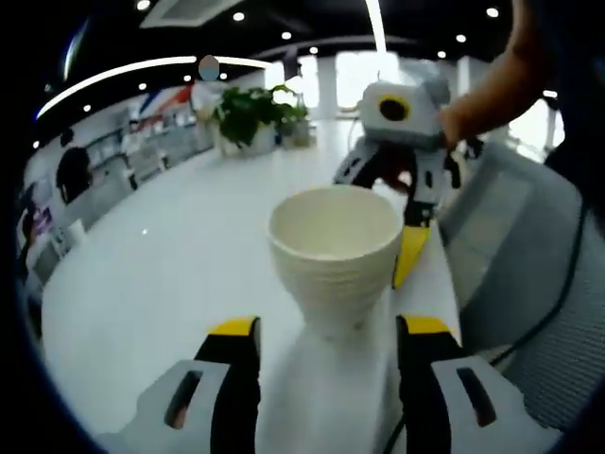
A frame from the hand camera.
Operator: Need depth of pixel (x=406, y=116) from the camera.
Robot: It's roughly 14.7 centimetres from the lens.
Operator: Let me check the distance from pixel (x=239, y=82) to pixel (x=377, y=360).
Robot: It's about 691.4 centimetres.
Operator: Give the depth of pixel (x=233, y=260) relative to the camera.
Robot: About 24.6 centimetres.
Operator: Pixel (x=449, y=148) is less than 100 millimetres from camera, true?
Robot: No.
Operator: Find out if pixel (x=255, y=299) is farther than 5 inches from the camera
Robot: Yes.
